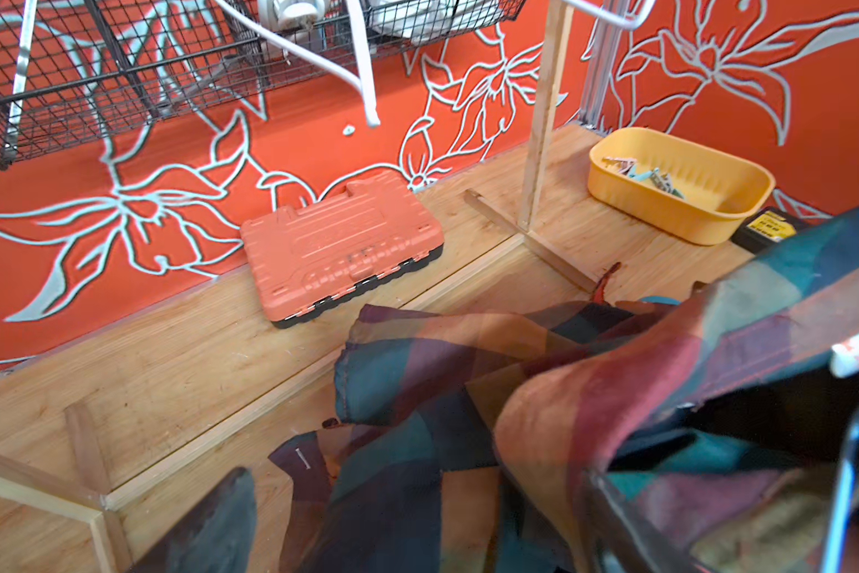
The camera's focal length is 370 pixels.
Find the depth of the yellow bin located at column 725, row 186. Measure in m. 0.621 m
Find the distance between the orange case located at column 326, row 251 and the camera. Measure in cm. 52.5 cm
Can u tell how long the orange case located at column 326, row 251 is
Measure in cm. 26.2 cm
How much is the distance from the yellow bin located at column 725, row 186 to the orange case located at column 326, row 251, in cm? 65.6 cm
